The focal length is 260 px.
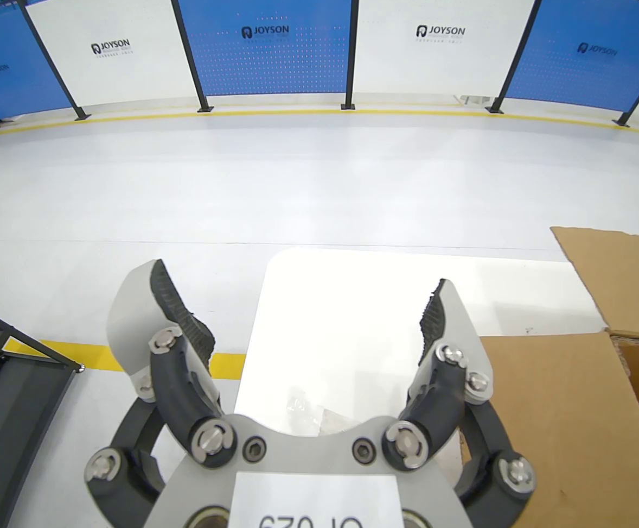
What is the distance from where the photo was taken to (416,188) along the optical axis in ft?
5.650

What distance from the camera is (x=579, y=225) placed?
1550 mm

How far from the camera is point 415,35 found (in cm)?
212.4

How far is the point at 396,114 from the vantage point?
8.101 ft

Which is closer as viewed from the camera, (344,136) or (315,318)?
(315,318)

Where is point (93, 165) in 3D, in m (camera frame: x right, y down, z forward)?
(-1.765, -0.768, 1.856)

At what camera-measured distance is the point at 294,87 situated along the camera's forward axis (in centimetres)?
240.4

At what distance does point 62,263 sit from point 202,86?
2.024m

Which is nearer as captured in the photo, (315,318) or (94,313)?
(315,318)

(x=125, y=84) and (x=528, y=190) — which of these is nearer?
(x=528, y=190)

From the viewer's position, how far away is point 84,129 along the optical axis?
7.408 feet

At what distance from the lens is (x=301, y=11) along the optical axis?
199.2 centimetres

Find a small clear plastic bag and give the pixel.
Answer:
(308,412)

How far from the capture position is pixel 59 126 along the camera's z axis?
2323mm

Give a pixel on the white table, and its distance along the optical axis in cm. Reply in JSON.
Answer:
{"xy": [350, 303], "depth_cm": 40.4}

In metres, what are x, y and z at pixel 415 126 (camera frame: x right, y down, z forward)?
(0.845, -1.208, 2.317)

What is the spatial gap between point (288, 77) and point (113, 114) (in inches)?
72.99

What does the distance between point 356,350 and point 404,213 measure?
1347 mm

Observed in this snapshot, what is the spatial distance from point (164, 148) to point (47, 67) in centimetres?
171.8
